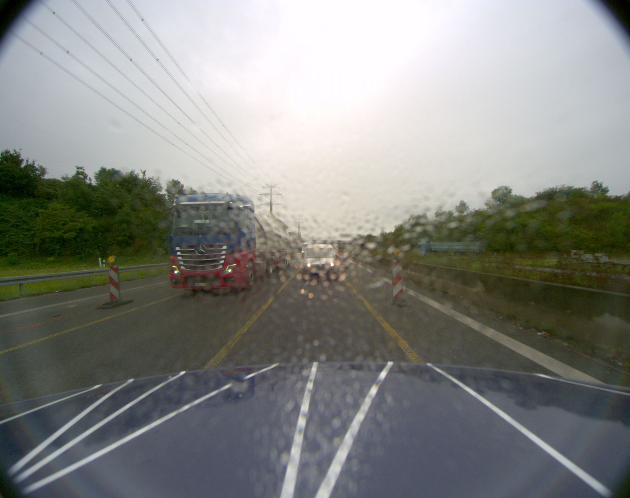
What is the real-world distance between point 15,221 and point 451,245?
69.5m

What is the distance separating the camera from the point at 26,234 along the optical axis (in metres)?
26.0

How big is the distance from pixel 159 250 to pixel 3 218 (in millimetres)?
15619

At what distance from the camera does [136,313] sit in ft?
20.4

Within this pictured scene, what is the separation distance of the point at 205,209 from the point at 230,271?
2282 mm

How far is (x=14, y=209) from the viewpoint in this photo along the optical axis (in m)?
27.3

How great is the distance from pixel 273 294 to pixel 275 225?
27.6 feet

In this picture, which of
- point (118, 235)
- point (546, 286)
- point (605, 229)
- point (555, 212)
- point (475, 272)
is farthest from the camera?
point (555, 212)

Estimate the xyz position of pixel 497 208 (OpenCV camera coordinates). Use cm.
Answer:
(5166, -1223, 6297)

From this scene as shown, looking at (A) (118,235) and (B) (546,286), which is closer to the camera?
(B) (546,286)

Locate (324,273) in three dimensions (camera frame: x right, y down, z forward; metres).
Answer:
(0.38, 1.05, 10.40)

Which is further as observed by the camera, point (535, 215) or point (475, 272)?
point (535, 215)

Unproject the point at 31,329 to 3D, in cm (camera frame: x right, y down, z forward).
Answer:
(-650, 178, 506)

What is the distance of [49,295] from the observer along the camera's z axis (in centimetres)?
896

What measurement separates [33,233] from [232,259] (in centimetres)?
3648

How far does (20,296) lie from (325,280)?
12076 mm

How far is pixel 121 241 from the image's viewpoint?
3070 cm

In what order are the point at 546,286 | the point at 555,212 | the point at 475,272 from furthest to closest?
the point at 555,212
the point at 475,272
the point at 546,286

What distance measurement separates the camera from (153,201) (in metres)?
41.6

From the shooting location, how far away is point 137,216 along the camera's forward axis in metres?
36.1

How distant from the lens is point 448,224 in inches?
2682

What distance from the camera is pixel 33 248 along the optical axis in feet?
82.4

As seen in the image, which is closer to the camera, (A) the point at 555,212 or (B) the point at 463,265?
(B) the point at 463,265
